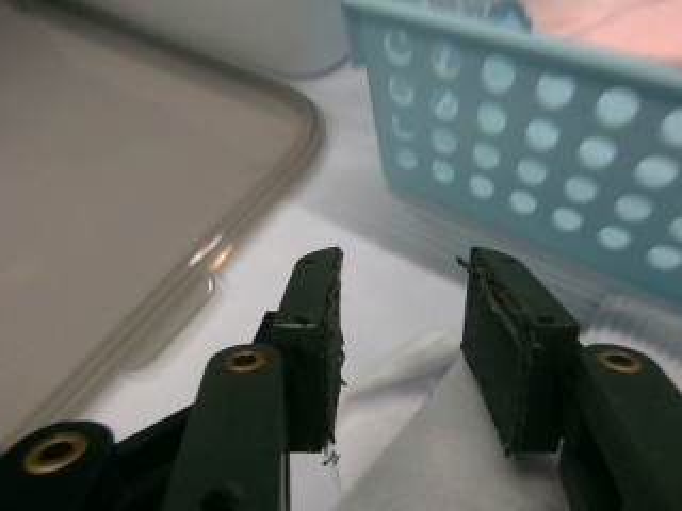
Prompt: Work out how far the point at (x=550, y=171) is from the camera's viewpoint. (in cm)
Response: Approx. 13.4 centimetres.

Prompt: Find the depth of the point at (x=587, y=58). (in cm)
Response: Approx. 10.0 centimetres.

Prompt: Please compare the point at (x=269, y=216) and the point at (x=325, y=409) and say which is nearer to the camera.
Response: The point at (x=325, y=409).

